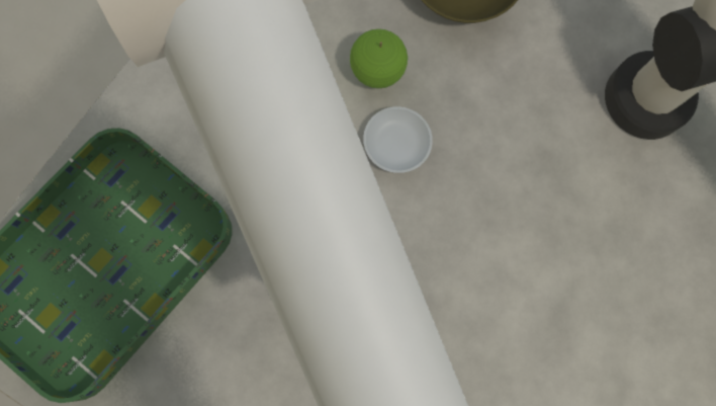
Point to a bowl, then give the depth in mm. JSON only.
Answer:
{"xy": [397, 140], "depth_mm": 831}

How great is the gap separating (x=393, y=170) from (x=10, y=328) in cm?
47.4

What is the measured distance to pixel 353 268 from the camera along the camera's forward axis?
0.724ft

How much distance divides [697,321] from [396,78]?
46.7 cm

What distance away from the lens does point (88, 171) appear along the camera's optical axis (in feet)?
2.66

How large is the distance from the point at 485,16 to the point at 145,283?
53.1cm

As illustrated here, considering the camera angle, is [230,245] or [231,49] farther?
[230,245]

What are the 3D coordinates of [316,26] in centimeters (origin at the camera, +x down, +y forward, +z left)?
(-22.6, 86.7, 5.4)

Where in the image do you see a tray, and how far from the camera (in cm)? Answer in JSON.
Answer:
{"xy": [90, 266], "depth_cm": 78.4}

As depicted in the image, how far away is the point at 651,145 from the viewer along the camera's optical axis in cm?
84.5

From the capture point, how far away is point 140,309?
30.52 inches

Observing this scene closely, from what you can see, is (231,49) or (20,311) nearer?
(231,49)

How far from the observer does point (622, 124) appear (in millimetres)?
835

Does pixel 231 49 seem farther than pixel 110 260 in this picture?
No

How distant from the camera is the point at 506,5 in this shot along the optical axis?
84.8 centimetres

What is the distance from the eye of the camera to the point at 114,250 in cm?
79.0

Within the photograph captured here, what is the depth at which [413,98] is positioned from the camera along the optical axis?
2.784 ft

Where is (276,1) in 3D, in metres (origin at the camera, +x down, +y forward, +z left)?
(-0.065, 0.218, 0.026)

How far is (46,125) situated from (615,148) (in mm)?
1433
